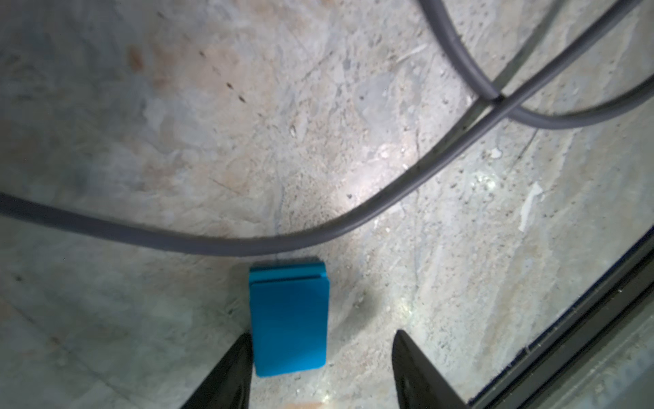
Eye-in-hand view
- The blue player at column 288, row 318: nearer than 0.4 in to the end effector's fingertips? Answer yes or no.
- no
